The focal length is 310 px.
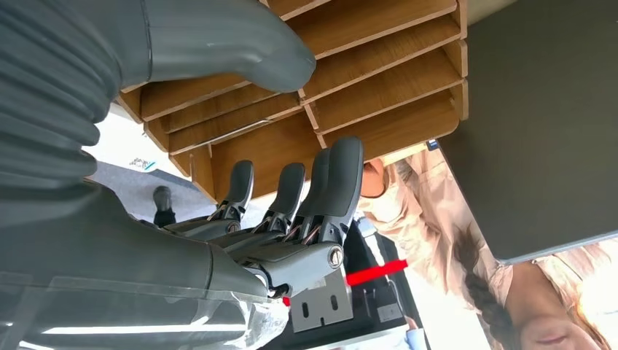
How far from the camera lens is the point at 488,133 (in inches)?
8.34

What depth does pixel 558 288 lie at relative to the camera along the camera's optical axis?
0.644 metres

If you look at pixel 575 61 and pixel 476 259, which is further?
pixel 476 259

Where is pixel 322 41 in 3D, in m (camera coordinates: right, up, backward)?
(0.008, 0.079, -0.180)

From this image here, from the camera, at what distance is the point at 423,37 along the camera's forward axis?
182 millimetres

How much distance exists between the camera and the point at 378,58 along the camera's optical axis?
188 millimetres

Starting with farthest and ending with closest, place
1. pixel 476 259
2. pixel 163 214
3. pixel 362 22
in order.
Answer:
pixel 163 214 → pixel 476 259 → pixel 362 22

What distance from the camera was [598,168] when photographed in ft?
0.539

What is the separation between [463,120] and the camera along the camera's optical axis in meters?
0.230

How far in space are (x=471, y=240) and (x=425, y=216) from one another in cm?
11.4

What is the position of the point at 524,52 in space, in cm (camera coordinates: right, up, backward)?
(16.9, 9.8, -24.3)

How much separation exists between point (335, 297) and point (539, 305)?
22.26 inches

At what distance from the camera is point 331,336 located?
0.967 m

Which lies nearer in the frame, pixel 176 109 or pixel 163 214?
pixel 176 109

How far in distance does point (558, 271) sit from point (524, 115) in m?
0.636

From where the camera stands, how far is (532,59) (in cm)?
23.4

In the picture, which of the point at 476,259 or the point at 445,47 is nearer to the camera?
the point at 445,47

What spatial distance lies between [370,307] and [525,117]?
985mm

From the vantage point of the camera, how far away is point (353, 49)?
194mm

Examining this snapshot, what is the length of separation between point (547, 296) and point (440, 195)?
29.4 centimetres

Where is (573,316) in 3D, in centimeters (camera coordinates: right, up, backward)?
(52.3, -27.1, -61.4)

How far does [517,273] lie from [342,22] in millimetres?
741

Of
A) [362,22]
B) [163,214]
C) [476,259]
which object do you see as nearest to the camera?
[362,22]
